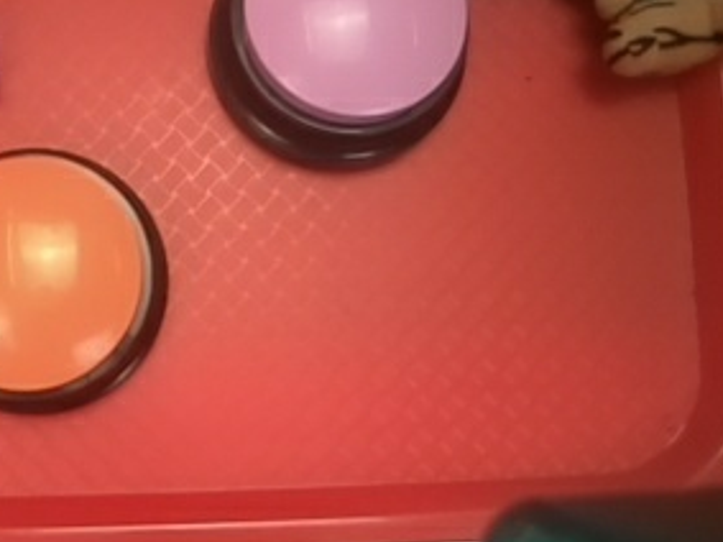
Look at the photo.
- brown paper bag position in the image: Not visible
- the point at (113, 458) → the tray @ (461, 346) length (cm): 12.4
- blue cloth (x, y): Not in view
